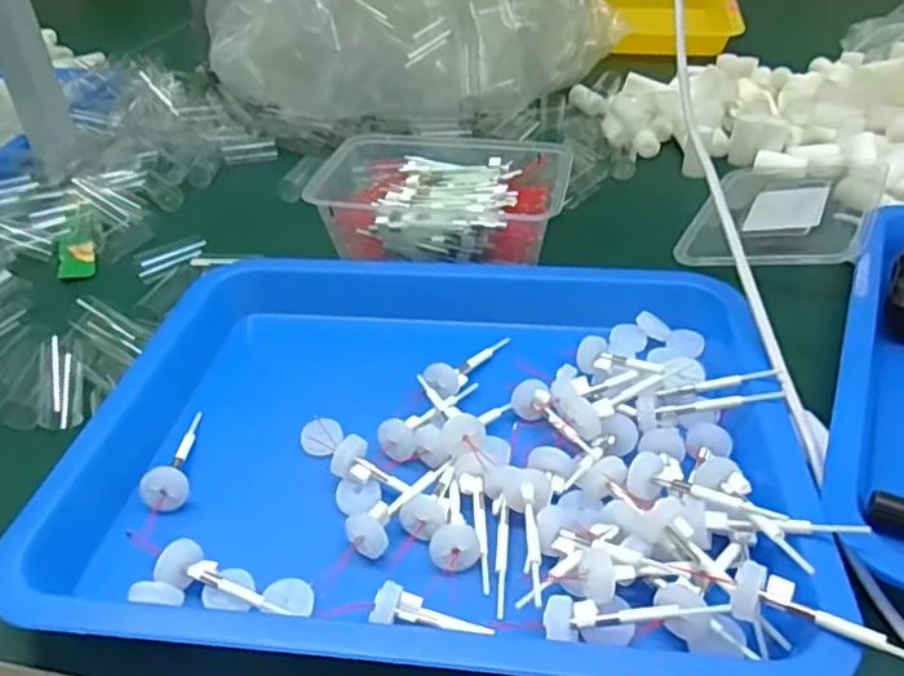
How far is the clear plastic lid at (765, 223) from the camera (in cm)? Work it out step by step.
Edge pixels: (693, 218), (872, 216)
Real size ≈ 13.1 cm
Apparent size = √((872 - 693)² + (218 - 216)²) = 179 px
Focal length ≈ 730 px
Depth = focal length × real size / apparent size = 730 × 13.1 / 179 = 53.4 cm
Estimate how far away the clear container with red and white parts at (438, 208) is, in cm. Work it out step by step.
Edge pixels: (301, 193), (564, 202)
Real size ≈ 18.7 cm
Apparent size = √((564 - 301)² + (202 - 193)²) = 263 px
Depth = focal length × real size / apparent size = 730 × 18.7 / 263 = 51.9 cm
